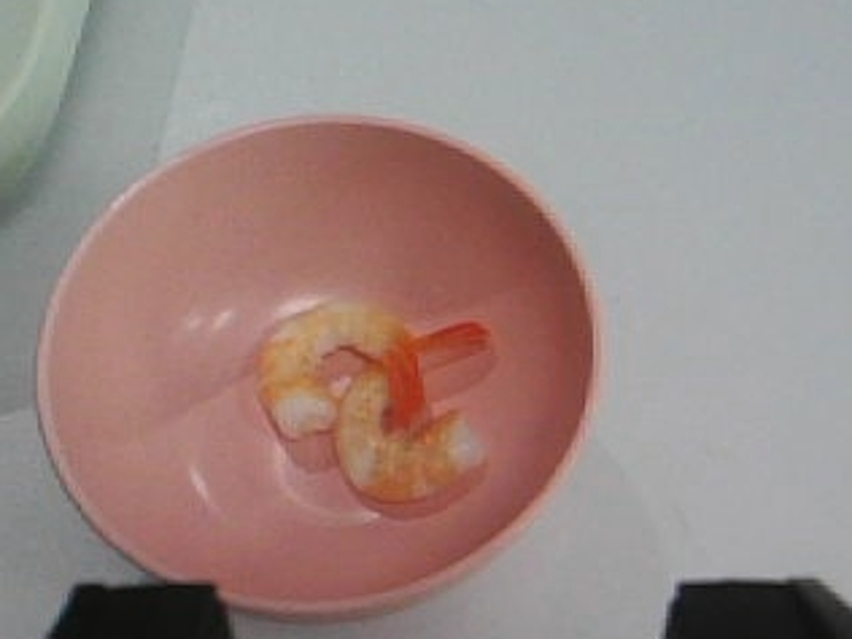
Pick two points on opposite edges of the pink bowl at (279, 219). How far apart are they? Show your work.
Real size: about 13.4 cm
Edges: (39, 366), (597, 366)
Size in the image = 597 - 39 = 558 px
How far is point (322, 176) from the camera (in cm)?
35.8
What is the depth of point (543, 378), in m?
0.34
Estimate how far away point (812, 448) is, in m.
0.36
